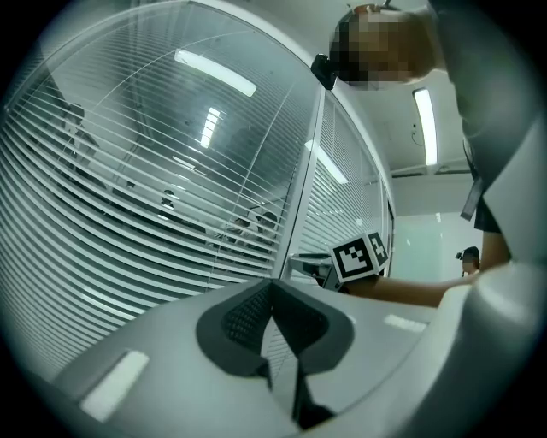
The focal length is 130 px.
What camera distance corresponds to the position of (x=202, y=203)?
24.0cm

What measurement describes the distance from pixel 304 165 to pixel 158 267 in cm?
46.7

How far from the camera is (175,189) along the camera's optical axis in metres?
0.208

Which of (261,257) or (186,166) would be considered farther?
(261,257)

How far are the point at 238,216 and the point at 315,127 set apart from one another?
0.477 metres

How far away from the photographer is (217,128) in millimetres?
255

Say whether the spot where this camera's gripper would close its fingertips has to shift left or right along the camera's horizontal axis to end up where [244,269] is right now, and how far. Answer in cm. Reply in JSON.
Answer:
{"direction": "left", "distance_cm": 7.4}

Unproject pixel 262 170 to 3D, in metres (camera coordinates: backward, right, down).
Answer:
(-0.327, -0.026, -0.125)

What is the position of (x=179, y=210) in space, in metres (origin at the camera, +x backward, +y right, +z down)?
(-0.214, -0.176, -0.014)

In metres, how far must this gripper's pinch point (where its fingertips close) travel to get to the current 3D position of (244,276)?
0.203

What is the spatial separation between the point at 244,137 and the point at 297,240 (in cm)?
30.4

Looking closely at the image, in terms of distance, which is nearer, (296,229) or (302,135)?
(296,229)

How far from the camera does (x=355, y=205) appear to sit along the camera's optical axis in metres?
0.659

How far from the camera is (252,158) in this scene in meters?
0.310

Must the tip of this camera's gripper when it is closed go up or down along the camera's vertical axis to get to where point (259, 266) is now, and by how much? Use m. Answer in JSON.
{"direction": "down", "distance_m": 0.066}

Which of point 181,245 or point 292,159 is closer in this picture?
point 181,245

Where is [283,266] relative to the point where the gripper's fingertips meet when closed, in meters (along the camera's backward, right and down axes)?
(-0.201, 0.018, 0.068)

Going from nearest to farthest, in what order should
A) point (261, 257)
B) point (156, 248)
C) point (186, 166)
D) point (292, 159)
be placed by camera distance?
point (156, 248), point (186, 166), point (261, 257), point (292, 159)

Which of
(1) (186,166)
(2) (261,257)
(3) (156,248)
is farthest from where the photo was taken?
(2) (261,257)

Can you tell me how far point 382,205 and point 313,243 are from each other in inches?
47.35

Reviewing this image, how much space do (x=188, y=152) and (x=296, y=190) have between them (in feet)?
0.972

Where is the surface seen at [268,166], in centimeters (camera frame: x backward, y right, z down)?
(-33.8, -1.1, -14.1)

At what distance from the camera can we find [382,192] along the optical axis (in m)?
1.172

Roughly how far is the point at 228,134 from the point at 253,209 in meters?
0.193

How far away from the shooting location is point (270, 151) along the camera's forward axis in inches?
13.48

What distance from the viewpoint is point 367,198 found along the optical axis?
2.642 ft

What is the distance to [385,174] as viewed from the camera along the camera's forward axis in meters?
1.510
